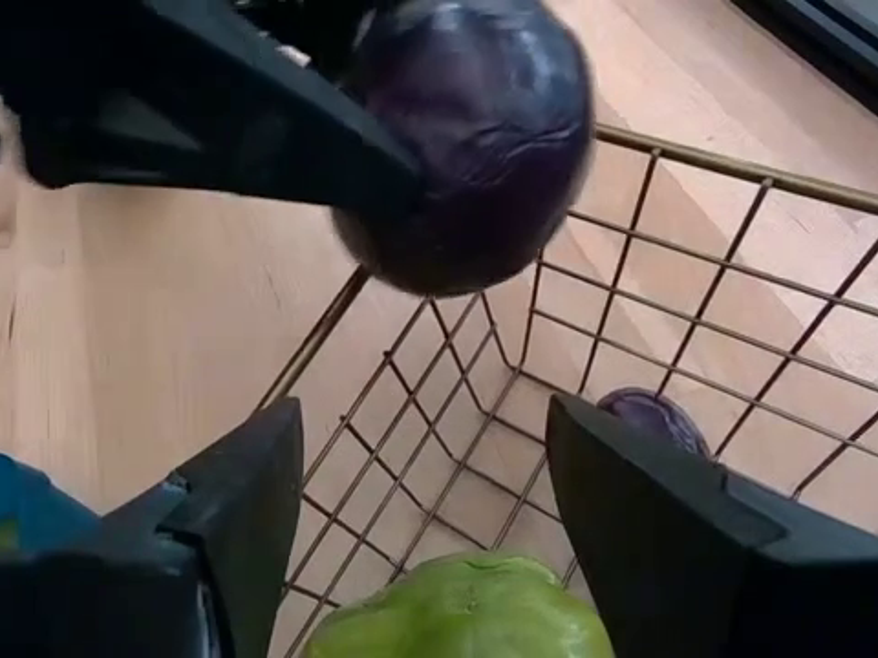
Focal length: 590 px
Please tell me if, in the camera image, the end effector must shift up or down to be aimed at the green vegetable at pixel 463,613. Answer: Camera frame says down.
How far do I shift left or right to line up with the green vegetable at pixel 463,613? Measure in cm. A rough figure will do. Answer: Probably 2 centimetres to the right.
how far forward must the claw go to be level with the green vegetable at pixel 463,613
Measure in cm. A rough figure will do. Answer: Still 4 centimetres.
